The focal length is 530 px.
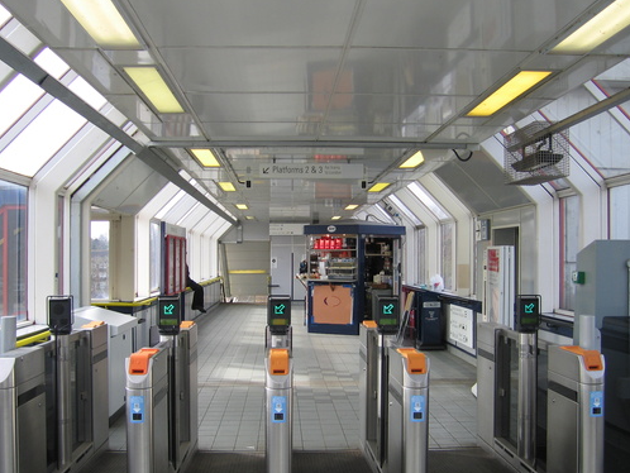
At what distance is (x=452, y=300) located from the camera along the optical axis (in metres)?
8.68

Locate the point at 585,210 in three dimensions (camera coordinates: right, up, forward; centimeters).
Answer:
(297, 28, 583)

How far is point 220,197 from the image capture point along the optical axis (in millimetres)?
11027

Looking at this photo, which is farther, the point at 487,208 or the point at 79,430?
the point at 487,208

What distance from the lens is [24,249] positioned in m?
5.46

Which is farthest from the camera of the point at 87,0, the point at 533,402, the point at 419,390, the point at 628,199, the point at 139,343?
the point at 139,343

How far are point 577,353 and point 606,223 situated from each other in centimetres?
315

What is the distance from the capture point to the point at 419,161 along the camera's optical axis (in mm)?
6741

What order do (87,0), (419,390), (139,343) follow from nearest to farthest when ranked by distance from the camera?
(87,0) → (419,390) → (139,343)

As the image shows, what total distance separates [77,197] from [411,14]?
483cm

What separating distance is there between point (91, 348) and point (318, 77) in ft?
9.02

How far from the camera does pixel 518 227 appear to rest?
23.2ft

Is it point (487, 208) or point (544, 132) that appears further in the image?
point (487, 208)

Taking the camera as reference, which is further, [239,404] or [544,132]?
[239,404]

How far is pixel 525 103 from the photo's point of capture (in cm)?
419

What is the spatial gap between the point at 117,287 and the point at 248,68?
5896 mm

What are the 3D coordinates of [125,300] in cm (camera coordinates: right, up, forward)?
(-297, -101, 826)

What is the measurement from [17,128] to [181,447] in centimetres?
293

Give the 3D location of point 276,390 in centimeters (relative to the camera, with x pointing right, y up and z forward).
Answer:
(-22, -88, 297)

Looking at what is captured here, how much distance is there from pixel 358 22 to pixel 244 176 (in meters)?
5.38

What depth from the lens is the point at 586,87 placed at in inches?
196

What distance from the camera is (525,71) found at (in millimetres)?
3497

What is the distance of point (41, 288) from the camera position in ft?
18.1
